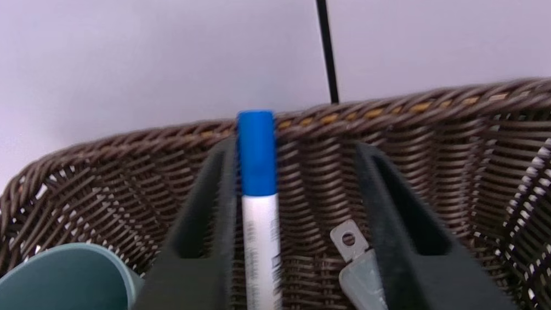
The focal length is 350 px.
In the depth comparison of point (x=56, y=276) and point (x=349, y=118), the closer one is point (x=56, y=276).
In the depth comparison of point (x=1, y=110) and point (x=125, y=22), the closer one is point (x=125, y=22).
In the depth comparison of point (x=289, y=8) and point (x=112, y=67), the closer one is point (x=289, y=8).
The straight-line distance between point (x=349, y=118) and point (x=56, y=276) is 141 mm.
A string stretched from point (x=289, y=8) to point (x=125, y=22) would measure 72 mm.
As the crow flies, point (x=491, y=126) to point (x=1, y=110) is 254 mm.
Point (x=491, y=126) appears at a camera distance of 162 mm.
